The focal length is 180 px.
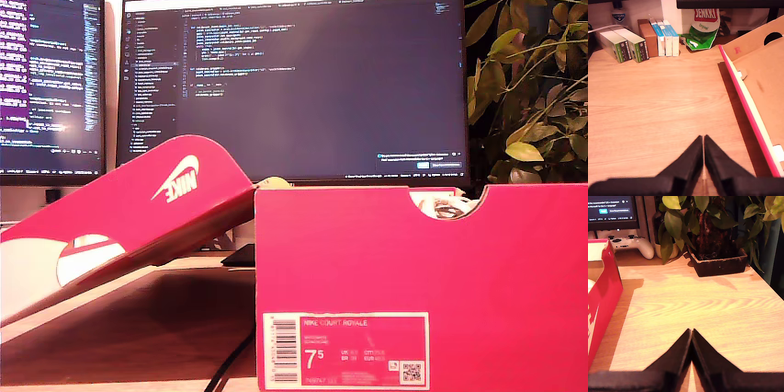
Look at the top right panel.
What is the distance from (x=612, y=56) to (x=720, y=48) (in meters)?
0.280

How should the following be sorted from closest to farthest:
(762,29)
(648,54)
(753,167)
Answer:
(753,167) < (762,29) < (648,54)

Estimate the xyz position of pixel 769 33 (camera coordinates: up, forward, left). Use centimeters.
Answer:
(13.4, 38.1, -17.4)

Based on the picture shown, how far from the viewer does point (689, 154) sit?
99 mm

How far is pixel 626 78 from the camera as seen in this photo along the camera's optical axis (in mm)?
409

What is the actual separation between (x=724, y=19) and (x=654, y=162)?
0.491m

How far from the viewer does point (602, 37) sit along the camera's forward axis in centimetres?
48.9

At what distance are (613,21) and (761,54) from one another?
42.0 cm

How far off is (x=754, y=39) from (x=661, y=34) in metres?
0.225

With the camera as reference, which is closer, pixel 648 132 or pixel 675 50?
pixel 648 132

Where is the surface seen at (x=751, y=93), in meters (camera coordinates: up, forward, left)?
(0.008, 0.314, -0.114)

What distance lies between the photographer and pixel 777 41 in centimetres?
37.5

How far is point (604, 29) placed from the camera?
0.513m

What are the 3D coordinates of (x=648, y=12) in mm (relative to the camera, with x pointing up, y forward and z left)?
(251, 557, 108)

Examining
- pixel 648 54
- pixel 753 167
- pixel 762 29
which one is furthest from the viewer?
pixel 648 54

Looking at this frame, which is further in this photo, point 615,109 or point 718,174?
point 615,109

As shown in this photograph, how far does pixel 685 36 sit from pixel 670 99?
0.275m

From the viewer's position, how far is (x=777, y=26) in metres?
0.375

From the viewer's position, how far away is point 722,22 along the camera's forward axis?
576mm

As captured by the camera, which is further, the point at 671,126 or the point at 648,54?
the point at 648,54

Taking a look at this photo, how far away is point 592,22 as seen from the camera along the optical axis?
54.9cm

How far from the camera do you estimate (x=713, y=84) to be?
0.377 meters

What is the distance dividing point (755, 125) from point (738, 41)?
246mm
